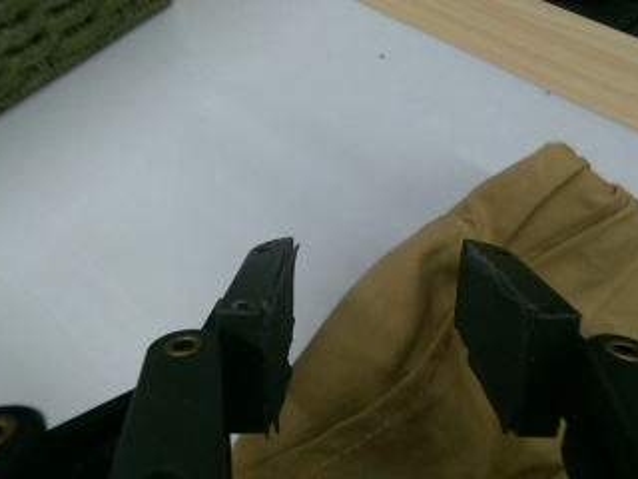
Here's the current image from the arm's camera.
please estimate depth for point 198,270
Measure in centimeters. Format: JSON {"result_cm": 17.1}
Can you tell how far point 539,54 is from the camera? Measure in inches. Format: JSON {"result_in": 9.7}
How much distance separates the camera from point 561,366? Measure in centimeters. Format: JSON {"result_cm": 6.8}
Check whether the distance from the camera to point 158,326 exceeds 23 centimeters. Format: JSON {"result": false}
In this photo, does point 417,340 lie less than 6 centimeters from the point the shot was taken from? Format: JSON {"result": false}
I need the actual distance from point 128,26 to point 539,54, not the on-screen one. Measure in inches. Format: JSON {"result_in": 9.2}
